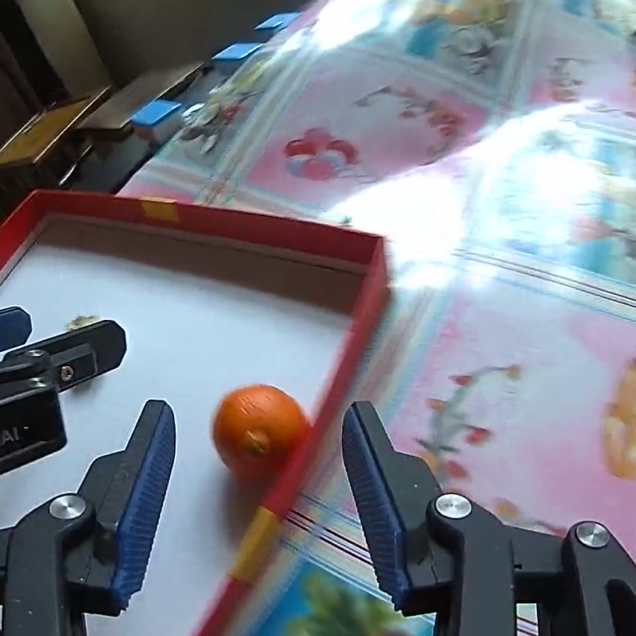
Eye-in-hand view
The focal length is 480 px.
the orange @ (257, 424) breadth: 1.2 inches
